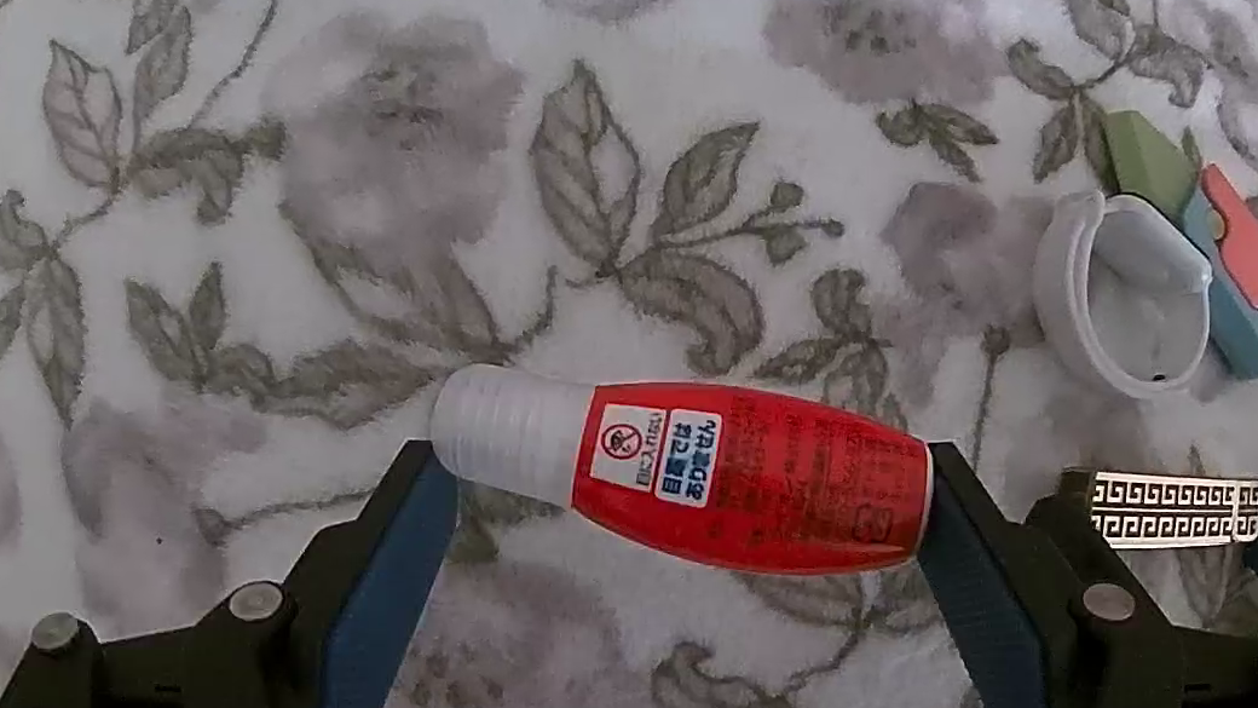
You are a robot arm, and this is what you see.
distance the red bottle at pixel [708, 473] and the white cap at pixel [506, 430]
A rough figure will do.
3 cm

